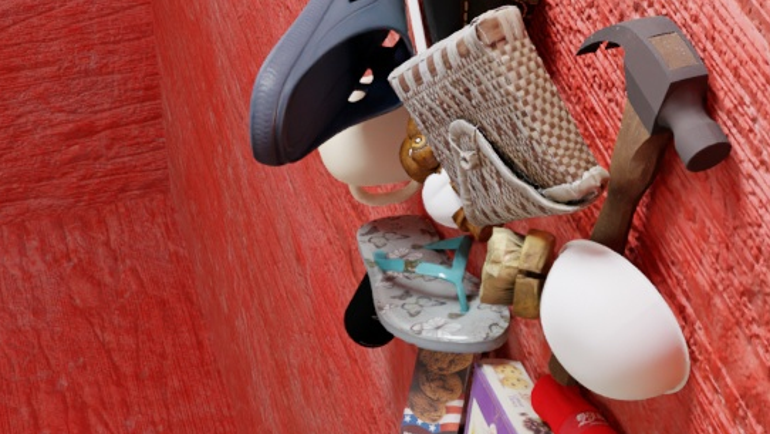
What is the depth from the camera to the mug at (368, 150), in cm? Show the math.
Edges: (318, 155), (409, 119)
Actual size across the line of sight ≈ 8.6 cm
Size in the image = √((409 - 318)² + (155 - 119)²) = 98 px
Focal length ≈ 1300 px
Depth = focal length × actual size / size in the image = 1300 × 8.6 / 98 = 114.1 cm
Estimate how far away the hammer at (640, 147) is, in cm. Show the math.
Edges: (605, 27), (621, 252)
Actual size across the line of sight ≈ 13.8 cm
Size in the image = √((621 - 605)² + (252 - 27)²) = 226 px
Depth = focal length × actual size / size in the image = 1300 × 13.8 / 226 = 79.4 cm
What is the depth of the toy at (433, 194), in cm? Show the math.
Edges: (406, 127), (488, 239)
Actual size across the line of sight ≈ 11.0 cm
Size in the image = √((488 - 406)² + (239 - 127)²) = 139 px
Depth = focal length × actual size / size in the image = 1300 × 11.0 / 139 = 102.9 cm
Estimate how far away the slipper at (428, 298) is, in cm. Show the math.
Edges: (362, 224), (478, 353)
Actual size across the line of sight ≈ 14.7 cm
Size in the image = √((478 - 362)² + (353 - 224)²) = 173 px
Depth = focal length × actual size / size in the image = 1300 × 14.7 / 173 = 110.5 cm
